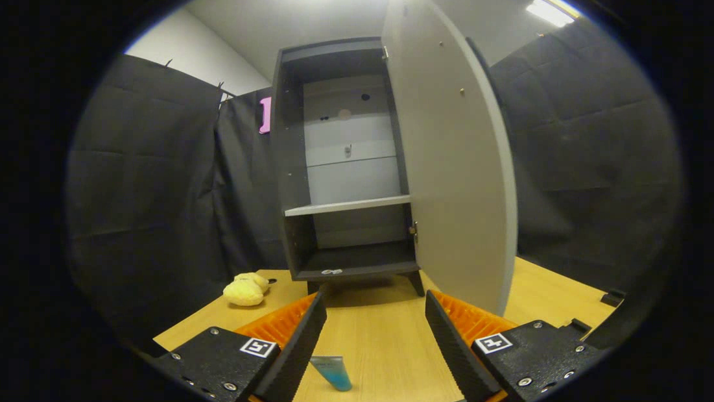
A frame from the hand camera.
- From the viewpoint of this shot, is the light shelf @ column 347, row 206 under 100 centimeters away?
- Yes.
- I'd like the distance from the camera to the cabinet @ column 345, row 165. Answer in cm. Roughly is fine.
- About 79 centimeters.
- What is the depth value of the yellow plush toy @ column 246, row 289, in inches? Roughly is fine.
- About 20 inches.
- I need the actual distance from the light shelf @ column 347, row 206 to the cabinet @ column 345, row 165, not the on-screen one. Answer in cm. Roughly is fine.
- About 32 centimeters.
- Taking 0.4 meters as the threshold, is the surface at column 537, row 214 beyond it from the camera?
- Yes.
